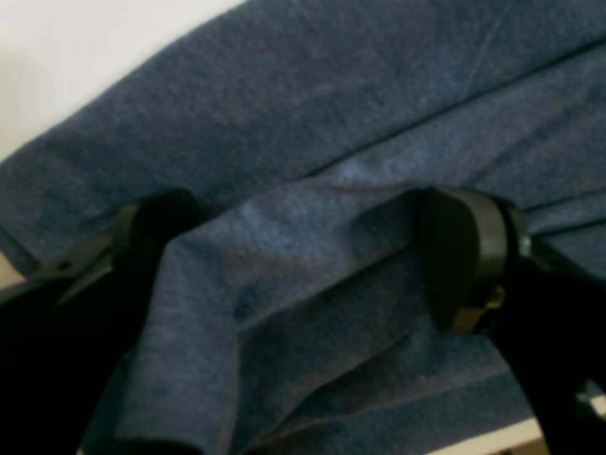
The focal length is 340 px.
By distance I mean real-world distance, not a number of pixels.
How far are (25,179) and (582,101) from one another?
0.600ft

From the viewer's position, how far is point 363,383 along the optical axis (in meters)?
0.112

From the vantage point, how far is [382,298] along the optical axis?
0.350 ft

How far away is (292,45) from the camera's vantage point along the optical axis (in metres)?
0.110

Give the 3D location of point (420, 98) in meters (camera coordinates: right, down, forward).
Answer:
(0.041, -0.045, 0.118)

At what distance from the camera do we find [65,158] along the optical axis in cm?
12.0

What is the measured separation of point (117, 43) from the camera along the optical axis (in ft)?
0.375

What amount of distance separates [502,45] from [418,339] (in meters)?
0.103

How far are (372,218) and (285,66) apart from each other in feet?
0.188

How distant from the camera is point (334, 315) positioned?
0.108m

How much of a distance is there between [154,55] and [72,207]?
0.055 meters

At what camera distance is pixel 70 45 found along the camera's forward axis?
0.116 m

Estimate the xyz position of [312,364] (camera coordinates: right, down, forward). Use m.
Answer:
(0.003, 0.042, 0.106)

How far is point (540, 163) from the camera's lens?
0.102m

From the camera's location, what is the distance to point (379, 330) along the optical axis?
106mm

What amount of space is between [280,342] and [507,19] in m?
0.130

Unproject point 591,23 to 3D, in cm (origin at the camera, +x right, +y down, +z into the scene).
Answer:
(9.8, -6.9, 11.1)

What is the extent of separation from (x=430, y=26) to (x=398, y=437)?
143 mm
